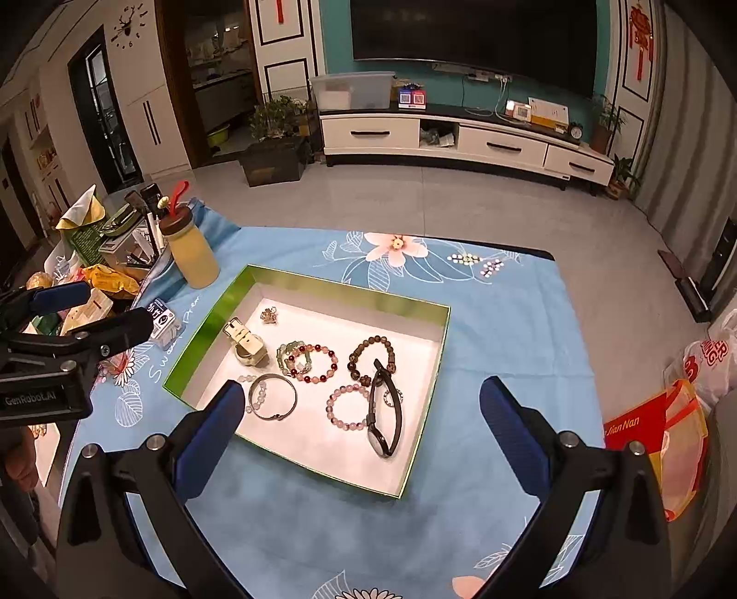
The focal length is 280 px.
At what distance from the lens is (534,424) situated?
0.240 feet

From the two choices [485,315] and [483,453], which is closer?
[483,453]

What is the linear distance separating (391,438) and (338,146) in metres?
1.759

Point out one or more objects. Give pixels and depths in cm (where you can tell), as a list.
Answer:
- cream watch [244, 343]: 30.6 cm
- green-rimmed box [210, 318]: 31.9 cm
- black watch [385, 415]: 30.0 cm
- yellow bottle [191, 254]: 40.8 cm
- TV cabinet [461, 138]: 145.8 cm
- silver bangle [273, 396]

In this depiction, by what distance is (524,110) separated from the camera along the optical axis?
136.2 centimetres

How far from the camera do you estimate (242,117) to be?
2.822 m

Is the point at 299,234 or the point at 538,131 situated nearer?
the point at 299,234

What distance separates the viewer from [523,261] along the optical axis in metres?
0.450

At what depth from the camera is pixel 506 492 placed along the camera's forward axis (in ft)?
0.743

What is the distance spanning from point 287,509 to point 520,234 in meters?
1.433

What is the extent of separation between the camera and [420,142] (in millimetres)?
1554

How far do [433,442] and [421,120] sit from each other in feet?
5.846

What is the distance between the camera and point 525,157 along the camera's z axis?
143.7 cm

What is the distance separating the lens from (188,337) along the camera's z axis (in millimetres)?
386

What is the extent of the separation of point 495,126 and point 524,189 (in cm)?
45.8

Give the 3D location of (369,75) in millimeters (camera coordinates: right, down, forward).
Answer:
(29, -1274, 1245)

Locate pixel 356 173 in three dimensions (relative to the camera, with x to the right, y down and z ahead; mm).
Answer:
(-50, -802, 1673)

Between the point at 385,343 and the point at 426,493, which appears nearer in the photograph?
the point at 426,493
